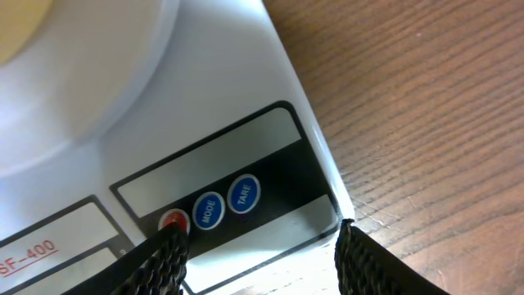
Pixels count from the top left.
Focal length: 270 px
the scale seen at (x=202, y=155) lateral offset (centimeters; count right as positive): -2
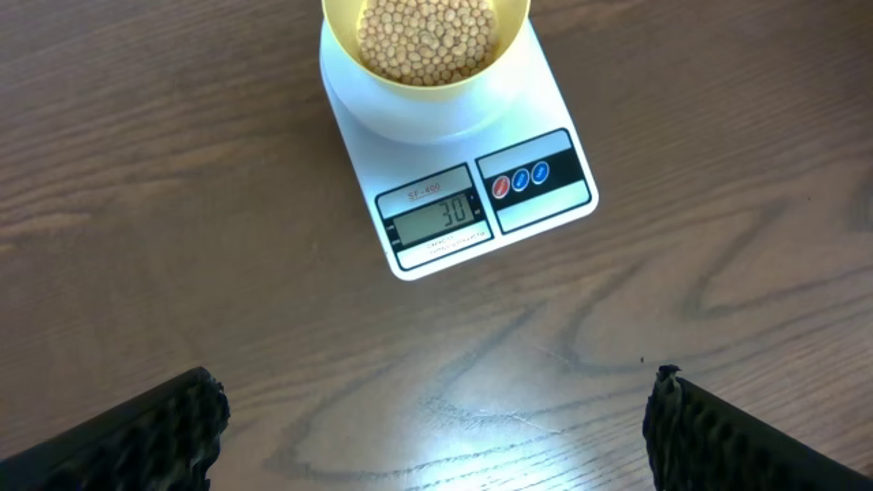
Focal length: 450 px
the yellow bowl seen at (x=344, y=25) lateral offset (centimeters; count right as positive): -6
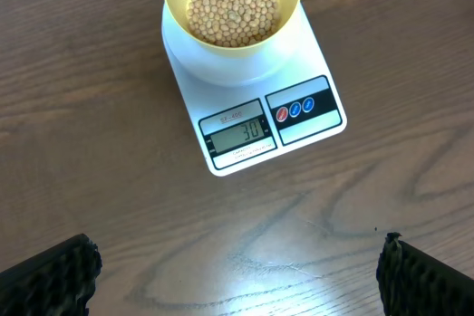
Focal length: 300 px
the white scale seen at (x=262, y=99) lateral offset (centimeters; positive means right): +2
